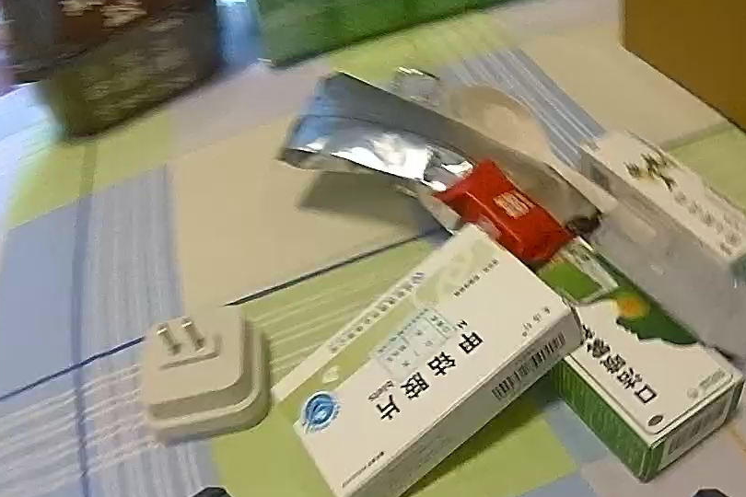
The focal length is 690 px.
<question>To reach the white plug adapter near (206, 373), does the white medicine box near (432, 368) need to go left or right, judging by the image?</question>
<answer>left</answer>
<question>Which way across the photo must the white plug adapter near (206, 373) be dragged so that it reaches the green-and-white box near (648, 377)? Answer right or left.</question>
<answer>right</answer>
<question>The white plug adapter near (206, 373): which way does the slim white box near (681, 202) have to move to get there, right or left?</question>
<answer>left</answer>
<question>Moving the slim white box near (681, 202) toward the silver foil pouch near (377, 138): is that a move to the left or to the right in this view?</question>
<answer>left</answer>
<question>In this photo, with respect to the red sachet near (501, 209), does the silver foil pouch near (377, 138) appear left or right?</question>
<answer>left</answer>
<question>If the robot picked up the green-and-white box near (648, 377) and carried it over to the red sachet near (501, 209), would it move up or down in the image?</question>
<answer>up</answer>
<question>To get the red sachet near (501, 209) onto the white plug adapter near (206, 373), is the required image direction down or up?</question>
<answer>down</answer>
